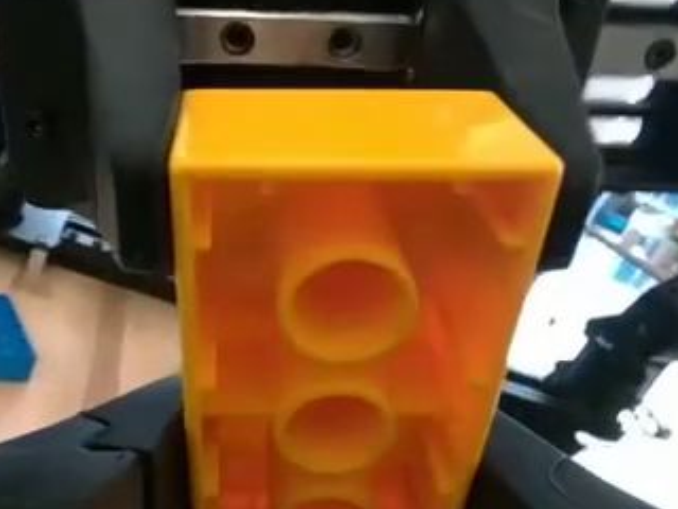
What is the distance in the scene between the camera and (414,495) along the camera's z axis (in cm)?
8.0

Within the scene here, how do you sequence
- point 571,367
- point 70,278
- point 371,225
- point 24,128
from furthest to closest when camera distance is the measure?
point 571,367
point 70,278
point 24,128
point 371,225

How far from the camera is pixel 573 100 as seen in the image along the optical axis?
0.092 meters

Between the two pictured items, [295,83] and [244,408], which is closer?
[244,408]

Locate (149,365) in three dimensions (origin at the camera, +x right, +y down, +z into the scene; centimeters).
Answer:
(-13.2, 7.8, 46.3)

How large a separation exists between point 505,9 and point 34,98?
0.251 ft

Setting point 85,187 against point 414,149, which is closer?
point 414,149

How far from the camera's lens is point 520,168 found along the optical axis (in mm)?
62

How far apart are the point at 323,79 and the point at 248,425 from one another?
79 millimetres

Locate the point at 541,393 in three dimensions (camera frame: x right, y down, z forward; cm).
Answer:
(20.4, 14.4, 73.5)

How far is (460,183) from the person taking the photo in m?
0.062

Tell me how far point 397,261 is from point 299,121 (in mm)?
17

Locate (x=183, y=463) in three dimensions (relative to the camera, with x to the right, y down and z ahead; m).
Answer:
(-0.018, 0.024, 0.077)

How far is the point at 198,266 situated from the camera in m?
0.063

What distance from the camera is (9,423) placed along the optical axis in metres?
0.345

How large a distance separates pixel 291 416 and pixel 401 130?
31 millimetres

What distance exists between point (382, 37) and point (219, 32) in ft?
0.098

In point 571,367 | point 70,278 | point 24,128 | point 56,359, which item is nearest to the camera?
point 24,128

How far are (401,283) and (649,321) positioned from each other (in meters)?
0.693

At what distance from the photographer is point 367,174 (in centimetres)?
6.1

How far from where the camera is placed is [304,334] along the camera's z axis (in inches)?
2.61

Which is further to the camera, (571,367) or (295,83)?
(571,367)

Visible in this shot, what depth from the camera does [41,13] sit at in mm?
107
